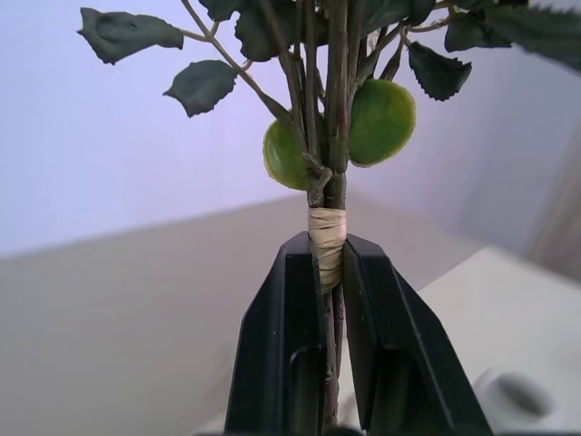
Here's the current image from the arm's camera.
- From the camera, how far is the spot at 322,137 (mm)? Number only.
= 95
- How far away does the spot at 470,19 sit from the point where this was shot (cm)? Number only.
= 9
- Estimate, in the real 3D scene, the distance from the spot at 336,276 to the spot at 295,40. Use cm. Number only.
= 6
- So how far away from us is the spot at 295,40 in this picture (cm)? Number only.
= 9
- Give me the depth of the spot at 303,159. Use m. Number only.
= 0.09
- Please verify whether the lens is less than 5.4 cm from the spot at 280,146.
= no
